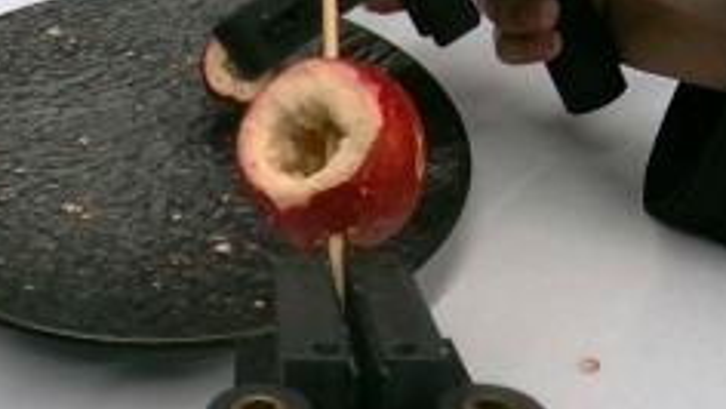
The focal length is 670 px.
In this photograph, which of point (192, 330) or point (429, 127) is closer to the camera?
point (192, 330)

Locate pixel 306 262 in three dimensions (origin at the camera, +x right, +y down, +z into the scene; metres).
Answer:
(-0.009, 0.009, 0.098)

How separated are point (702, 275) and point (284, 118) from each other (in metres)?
0.198

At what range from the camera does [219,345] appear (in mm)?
167

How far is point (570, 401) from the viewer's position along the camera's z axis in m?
0.198

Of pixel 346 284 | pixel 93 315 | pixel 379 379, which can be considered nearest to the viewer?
pixel 379 379

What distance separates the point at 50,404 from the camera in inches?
6.54

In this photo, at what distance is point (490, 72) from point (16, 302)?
0.248m

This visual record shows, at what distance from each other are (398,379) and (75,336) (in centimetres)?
11.2

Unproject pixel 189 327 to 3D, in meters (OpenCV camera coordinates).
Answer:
(-0.045, 0.032, 0.168)

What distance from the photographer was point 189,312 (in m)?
0.174

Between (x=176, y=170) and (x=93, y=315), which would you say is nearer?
(x=93, y=315)

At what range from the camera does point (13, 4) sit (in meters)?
0.325

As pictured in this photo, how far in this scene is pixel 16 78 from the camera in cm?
25.1

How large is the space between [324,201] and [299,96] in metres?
0.016

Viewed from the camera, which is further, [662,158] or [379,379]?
[662,158]

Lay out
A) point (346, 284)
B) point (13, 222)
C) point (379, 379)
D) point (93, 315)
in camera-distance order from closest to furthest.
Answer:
point (379, 379) → point (346, 284) → point (93, 315) → point (13, 222)

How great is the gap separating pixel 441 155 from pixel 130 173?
0.110 m

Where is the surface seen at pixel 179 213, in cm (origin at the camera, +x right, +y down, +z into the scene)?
(-6.0, 0.3, 21.5)

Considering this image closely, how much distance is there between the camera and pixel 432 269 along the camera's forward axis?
23.1cm

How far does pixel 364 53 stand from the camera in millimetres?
295

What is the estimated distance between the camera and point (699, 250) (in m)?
0.259

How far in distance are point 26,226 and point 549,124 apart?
22.2cm
